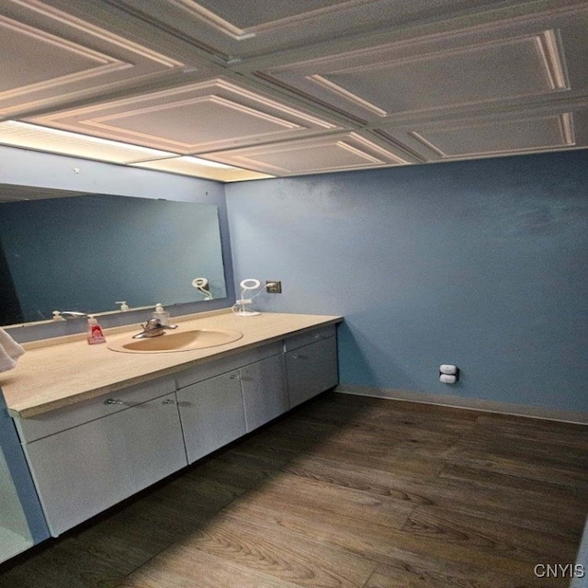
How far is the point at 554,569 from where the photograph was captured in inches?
60.9

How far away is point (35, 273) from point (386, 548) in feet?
7.11

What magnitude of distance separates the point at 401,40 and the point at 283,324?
83.4 inches

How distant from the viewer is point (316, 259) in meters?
3.30

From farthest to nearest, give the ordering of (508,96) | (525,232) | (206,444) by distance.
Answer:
(525,232) > (206,444) > (508,96)

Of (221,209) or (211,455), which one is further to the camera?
(221,209)

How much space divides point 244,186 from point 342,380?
184 cm

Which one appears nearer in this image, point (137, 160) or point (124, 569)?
point (124, 569)

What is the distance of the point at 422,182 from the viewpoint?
289 cm

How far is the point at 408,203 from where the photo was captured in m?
2.95

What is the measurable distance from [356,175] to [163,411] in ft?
7.05

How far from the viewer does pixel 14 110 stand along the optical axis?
1.48 m

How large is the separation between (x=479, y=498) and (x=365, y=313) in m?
1.53

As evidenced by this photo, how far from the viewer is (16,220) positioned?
2068mm

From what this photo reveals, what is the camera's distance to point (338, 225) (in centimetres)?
319

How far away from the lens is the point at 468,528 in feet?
5.88

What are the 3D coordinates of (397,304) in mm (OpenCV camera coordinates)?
(793, 81, 3096)

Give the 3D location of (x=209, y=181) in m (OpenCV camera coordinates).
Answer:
(-0.70, -0.92, 3.31)

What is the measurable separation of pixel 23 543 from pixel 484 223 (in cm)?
300

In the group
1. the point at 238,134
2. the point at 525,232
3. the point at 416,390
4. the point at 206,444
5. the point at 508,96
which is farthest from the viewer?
the point at 416,390

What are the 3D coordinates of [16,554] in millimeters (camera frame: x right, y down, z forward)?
(-1083, 1015, 1573)

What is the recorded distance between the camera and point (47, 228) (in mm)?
2195

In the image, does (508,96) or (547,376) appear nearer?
(508,96)
